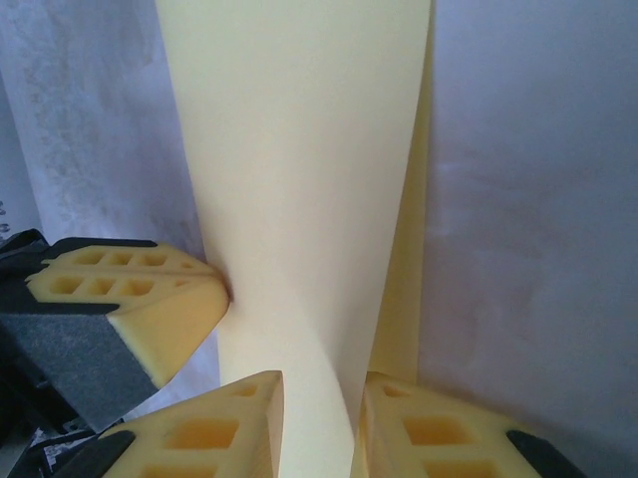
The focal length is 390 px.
Need the closer of the spot at pixel column 323, row 276 and the spot at pixel column 341, row 50 to the camera. -> spot at pixel column 341, row 50
What's the distance between the spot at pixel column 24, row 138 and the spot at pixel column 531, row 374 (meters)? No need to be exact. Just the number. -> 0.61
Depth reading at the spot at pixel column 138, row 333 (meters)? No need to be exact. Just the number. -> 0.13
Estimate, in the real 3D scene, the distance from the spot at pixel column 115, row 158 to the spot at pixel column 341, row 50. Answer in meters. No need to be exact. Just the number. -> 0.18
How far does the spot at pixel column 24, row 138 lie from the point of view of this shot (meters)? No need to be exact. Just the number. -> 0.49
